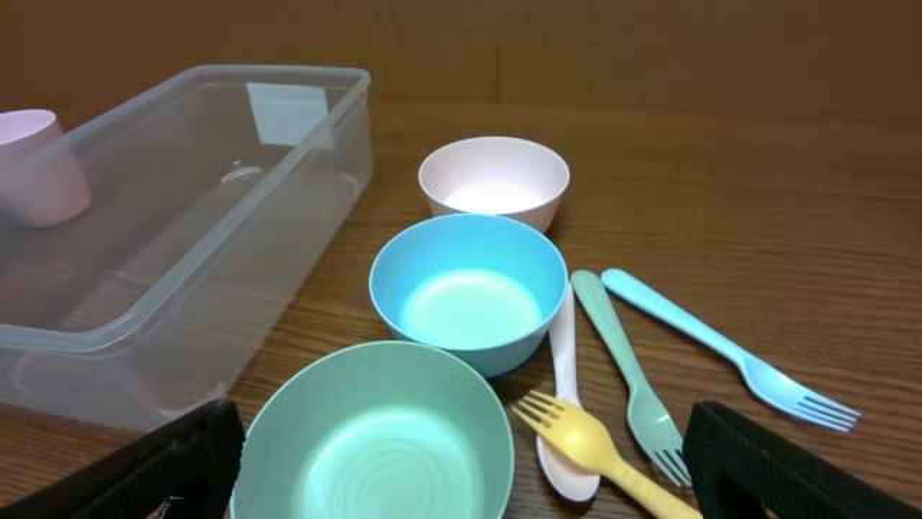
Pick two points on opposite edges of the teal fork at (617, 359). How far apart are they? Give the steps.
Real span ≈ 14.8 cm
Endpoints: (573, 274), (683, 485)
Apparent span = √((683 - 573)² + (485 - 274)²) = 238 px
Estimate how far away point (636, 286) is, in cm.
32.1
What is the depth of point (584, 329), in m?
0.305
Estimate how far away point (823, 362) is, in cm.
27.7
